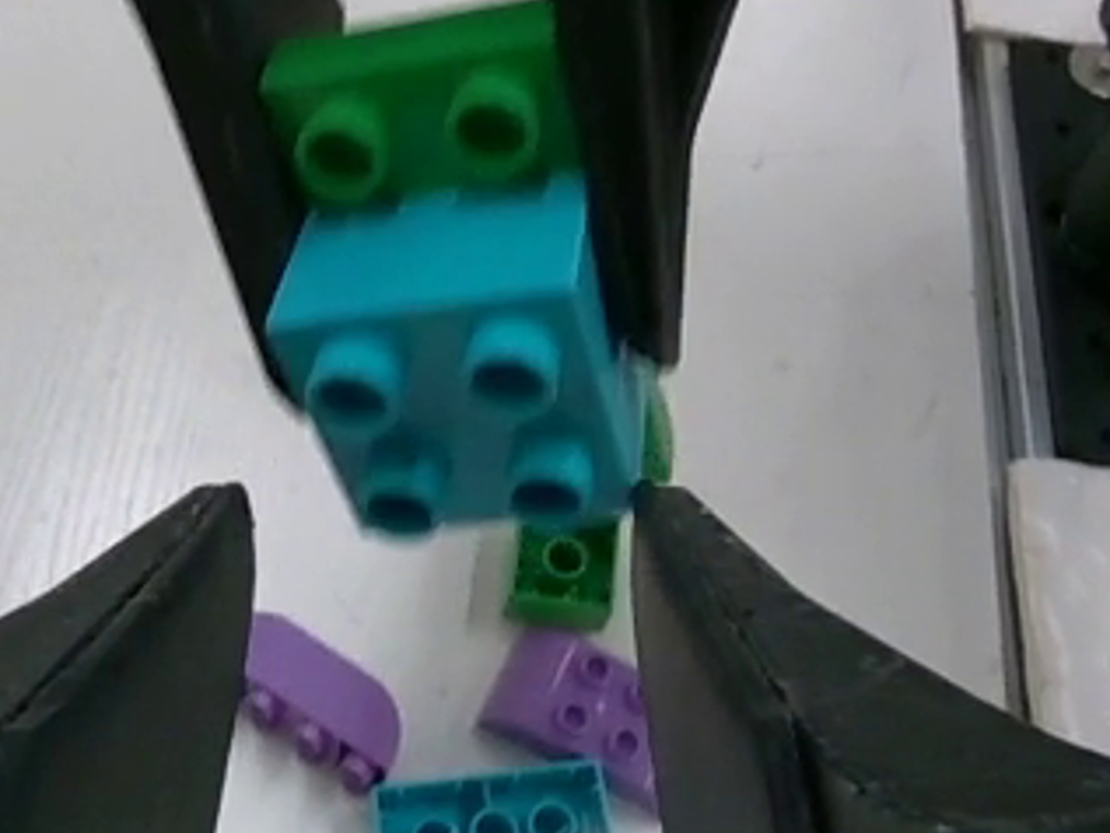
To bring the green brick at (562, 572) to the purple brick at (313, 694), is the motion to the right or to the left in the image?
Left.
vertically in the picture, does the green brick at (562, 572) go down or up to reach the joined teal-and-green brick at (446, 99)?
Up.
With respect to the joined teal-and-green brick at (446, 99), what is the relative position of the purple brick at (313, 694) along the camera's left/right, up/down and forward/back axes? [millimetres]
42 millimeters left, then 116 millimeters down, then 235 millimeters forward.
